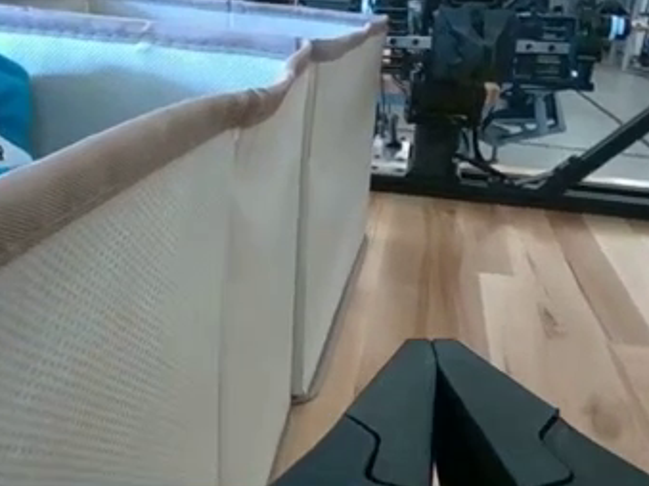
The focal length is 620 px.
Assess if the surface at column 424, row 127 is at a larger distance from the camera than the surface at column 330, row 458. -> yes
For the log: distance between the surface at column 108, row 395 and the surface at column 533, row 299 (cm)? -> 46.3 cm
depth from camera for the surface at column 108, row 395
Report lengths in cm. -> 11.8 cm
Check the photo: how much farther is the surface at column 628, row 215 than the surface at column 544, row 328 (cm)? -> 25.4 cm
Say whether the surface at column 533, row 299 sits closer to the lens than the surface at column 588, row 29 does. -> yes
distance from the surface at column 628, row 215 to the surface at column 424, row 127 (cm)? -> 27.6 cm
